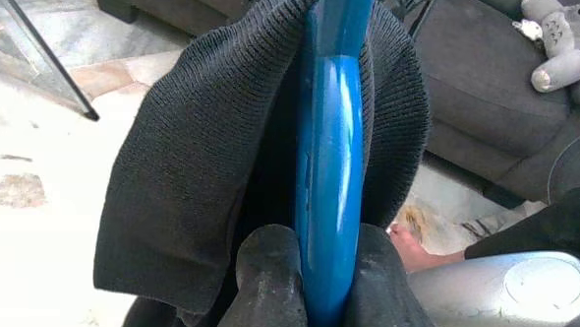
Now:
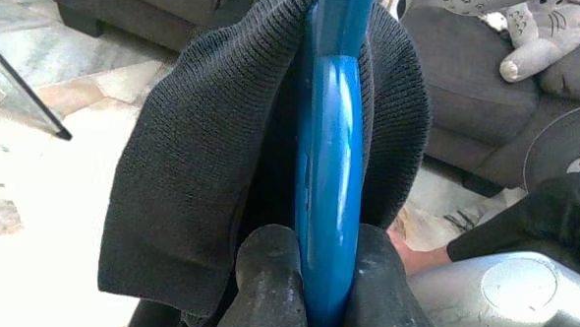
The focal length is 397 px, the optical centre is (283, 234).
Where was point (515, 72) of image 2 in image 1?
[547, 82]
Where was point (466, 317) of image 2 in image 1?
[487, 312]
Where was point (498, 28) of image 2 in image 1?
[533, 37]
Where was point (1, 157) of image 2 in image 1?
[31, 132]
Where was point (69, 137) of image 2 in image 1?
[96, 118]
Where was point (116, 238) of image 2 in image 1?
on the gripper
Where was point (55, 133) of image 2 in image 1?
[84, 113]
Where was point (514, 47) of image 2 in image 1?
[548, 57]
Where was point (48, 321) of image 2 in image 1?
[65, 295]
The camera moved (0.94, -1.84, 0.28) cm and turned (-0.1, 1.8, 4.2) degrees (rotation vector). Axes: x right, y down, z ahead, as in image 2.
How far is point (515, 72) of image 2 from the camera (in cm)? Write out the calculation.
In image 1: (547, 82)
Lens distortion: small
Without the rotation = (547, 82) rotated by (0.1, -1.8, -4.2) degrees = (518, 66)
Shift in y = 66 − 72 = -6 px, too small to triangulate
Depth ≈ 117.2 cm
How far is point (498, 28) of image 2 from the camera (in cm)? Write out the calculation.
In image 1: (533, 37)
Lens distortion: small
Without the rotation = (533, 37) rotated by (0.1, -1.8, -4.2) degrees = (501, 23)
Shift in y = 23 − 28 = -5 px, too small to triangulate
Depth ≈ 131.4 cm
